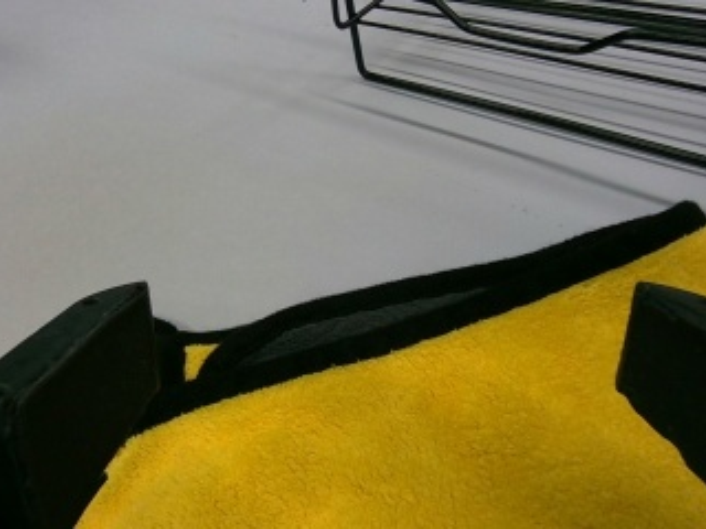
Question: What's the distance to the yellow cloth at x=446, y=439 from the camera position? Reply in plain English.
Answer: The camera sees the yellow cloth at x=446, y=439 at a depth of 13.8 centimetres.

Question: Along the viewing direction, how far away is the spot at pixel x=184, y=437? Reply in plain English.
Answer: In this image, the depth of the spot at pixel x=184, y=437 is roughly 14.9 centimetres.

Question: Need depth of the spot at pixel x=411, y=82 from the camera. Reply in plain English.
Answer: From the lens, the spot at pixel x=411, y=82 is about 26.2 centimetres away.

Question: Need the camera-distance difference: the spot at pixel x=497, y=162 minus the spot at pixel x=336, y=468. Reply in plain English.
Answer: The spot at pixel x=497, y=162 is farther from the camera than the spot at pixel x=336, y=468 by 7.9 centimetres.

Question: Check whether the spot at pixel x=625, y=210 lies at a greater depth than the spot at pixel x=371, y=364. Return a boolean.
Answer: True

